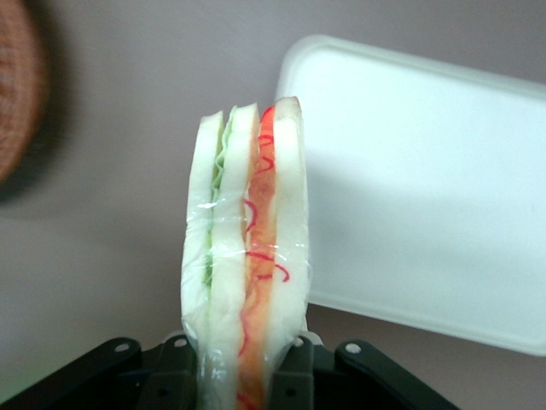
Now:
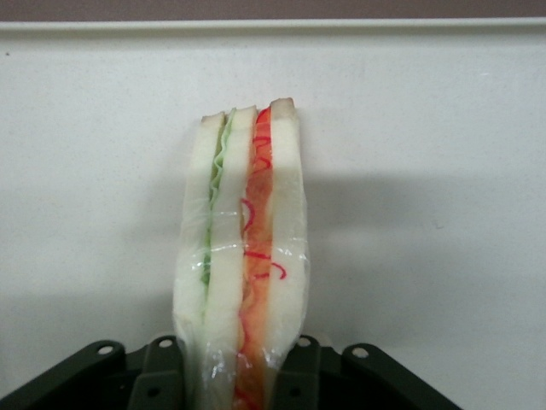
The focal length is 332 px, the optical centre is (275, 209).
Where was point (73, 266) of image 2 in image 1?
[334, 178]
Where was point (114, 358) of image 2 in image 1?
on the gripper
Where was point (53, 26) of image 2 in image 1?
[378, 52]
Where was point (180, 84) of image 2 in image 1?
[429, 99]
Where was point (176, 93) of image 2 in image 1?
[425, 102]
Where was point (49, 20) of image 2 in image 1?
[378, 49]
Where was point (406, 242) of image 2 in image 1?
[514, 216]
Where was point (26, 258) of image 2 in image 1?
[312, 167]
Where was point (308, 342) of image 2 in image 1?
on the gripper
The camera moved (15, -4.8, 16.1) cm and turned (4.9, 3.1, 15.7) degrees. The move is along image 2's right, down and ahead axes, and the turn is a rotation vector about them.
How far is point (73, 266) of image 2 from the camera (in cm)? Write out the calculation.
In image 1: (334, 178)
Lens distortion: small
Corrected for the turn = (334, 178) rotated by (-4.9, -3.1, -15.7) degrees = (309, 194)
Shift in x = 309 - 73 = 236 px
Pixels from centre = 309 - 275 = 34 px
Depth = (focal length * move right - pixels from centre * move ahead) / shift = (332 * 15 - 34 * 16.1) / 236 = (4980 - 547.4) / 236 = 4432.6 / 236 = 18.8 cm
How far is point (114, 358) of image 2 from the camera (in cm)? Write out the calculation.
In image 1: it moves with the camera, so can't triangulate
Depth by eye ~ 10.6 cm
